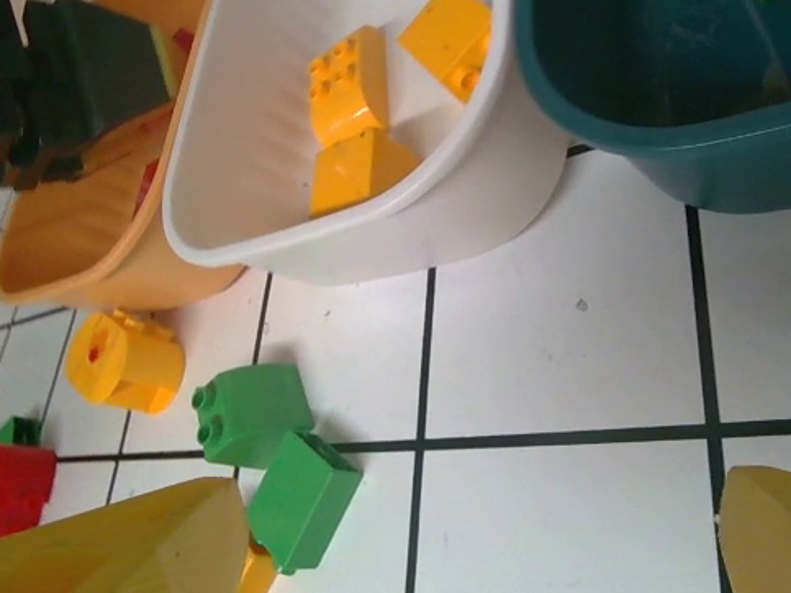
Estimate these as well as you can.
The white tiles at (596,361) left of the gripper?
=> No
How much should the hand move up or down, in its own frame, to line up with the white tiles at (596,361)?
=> Down: 4.1cm
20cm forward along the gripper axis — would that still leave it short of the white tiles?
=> No
